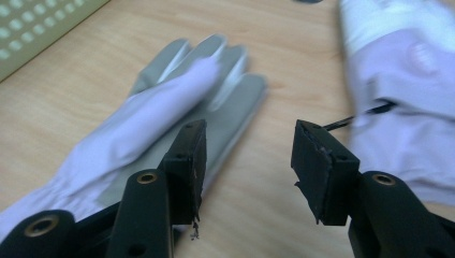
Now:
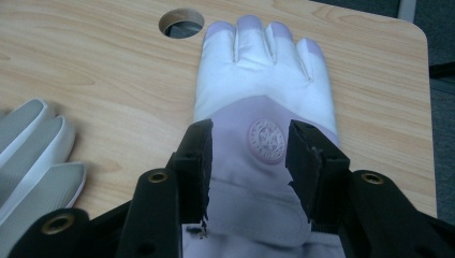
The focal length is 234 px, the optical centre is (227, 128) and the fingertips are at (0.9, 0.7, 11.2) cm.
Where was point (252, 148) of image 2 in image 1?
[413, 62]
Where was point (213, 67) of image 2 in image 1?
[362, 12]
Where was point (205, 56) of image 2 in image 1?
[349, 8]
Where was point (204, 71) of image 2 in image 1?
[352, 17]
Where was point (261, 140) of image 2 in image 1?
[419, 57]
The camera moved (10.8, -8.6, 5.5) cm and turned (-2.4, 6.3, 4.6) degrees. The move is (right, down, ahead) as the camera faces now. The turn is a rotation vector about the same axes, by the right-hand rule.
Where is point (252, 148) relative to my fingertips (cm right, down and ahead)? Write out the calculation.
Match in image 1: (413, 62)
Lens distortion: small
Without the rotation = (413, 62) rotated by (2.4, -6.3, -4.6) degrees = (371, 44)
Disparity in x = 371 - 252 = 119 px
Pixels from centre = 371 - 227 = 144 px
Depth = (focal length * move right - pixels from centre * move ahead) / disparity = (234 * 10.8 - 144 * 5.5) / 119 = (2527.2 - 792) / 119 = 1735.2 / 119 = 14.6 cm
Right of the camera = (x - centre x) * depth / focal length = (252 - 227) * 14.6 / 234 = 1.6 cm
Down from the camera = (y - centre y) * depth / focal length = (148 - 128) * 14.6 / 234 = 1.2 cm
Offset = (right, down, depth) - fingertips = (1.6, 1.2, 14.6) - (0.9, 0.7, 11.2) = (0.7, 0.5, 3.4) cm
Between the fingers? no
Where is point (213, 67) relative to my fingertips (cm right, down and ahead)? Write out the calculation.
Match in image 1: (362, 12)
Lens distortion: small
Without the rotation = (362, 12) rotated by (2.4, -6.3, -4.6) degrees = (323, -3)
Disparity in x = 323 - 213 = 110 px
Pixels from centre = 323 - 227 = 96 px
Depth = (focal length * move right - pixels from centre * move ahead) / disparity = (234 * 10.8 - 96 * 5.5) / 110 = (2527.2 - 528) / 110 = 1999.2 / 110 = 18.2 cm
Right of the camera = (x - centre x) * depth / focal length = (213 - 227) * 18.2 / 234 = -1.1 cm
Down from the camera = (y - centre y) * depth / focal length = (67 - 128) * 18.2 / 234 = -4.7 cm
Offset = (right, down, depth) - fingertips = (-1.1, -4.7, 18.2) - (0.9, 0.7, 11.2) = (-2.0, -5.4, 7.0) cm
Between the fingers? no
